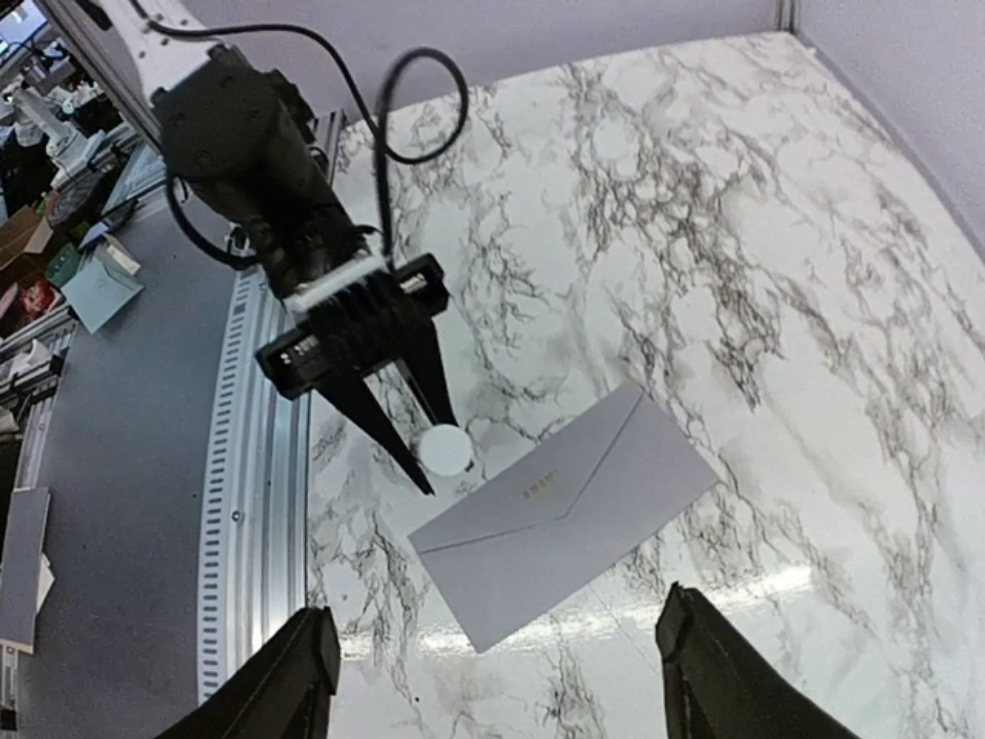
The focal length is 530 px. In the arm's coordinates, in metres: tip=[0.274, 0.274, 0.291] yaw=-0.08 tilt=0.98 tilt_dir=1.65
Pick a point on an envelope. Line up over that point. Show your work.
Envelope: pixel (551, 522)
Going straight down, the gripper lands at: (582, 633)
Offset right in the picture ~ -0.018 m
Offset up in the picture ~ 0.085 m
Picture right, in the arm's axes = (cos(yaw), sin(yaw)) = (cos(-0.08), sin(-0.08)) = (0.997, -0.080)
Picture up, in the arm's axes = (-sin(yaw), cos(yaw)) = (0.080, 0.997)
Move = offset right * picture right + offset up * picture up = -0.018 * (0.997, -0.080) + 0.085 * (0.080, 0.997) = (-0.011, 0.086) m
Goal = tip + move = (0.274, 0.274) + (-0.011, 0.086) = (0.263, 0.360) m
Distance to move = sqrt((-0.011)**2 + 0.086**2) = 0.087 m
Lined up before moving (within 0.02 m)? 0.087 >= 0.02, so no
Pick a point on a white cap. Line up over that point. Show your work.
White cap: pixel (442, 447)
Going straight down, the gripper lands at: (582, 633)
Offset right in the picture ~ -0.035 m
Offset up in the picture ~ 0.071 m
Picture right, in the arm's axes = (cos(yaw), sin(yaw)) = (cos(-0.08), sin(-0.08)) = (0.997, -0.080)
Picture up, in the arm's axes = (-sin(yaw), cos(yaw)) = (0.080, 0.997)
Move = offset right * picture right + offset up * picture up = -0.035 * (0.997, -0.080) + 0.071 * (0.080, 0.997) = (-0.029, 0.074) m
Goal = tip + move = (0.274, 0.274) + (-0.029, 0.074) = (0.245, 0.348) m
Distance to move = sqrt((-0.029)**2 + 0.074**2) = 0.079 m
Lined up before moving (within 0.02 m)? 0.079 >= 0.02, so no
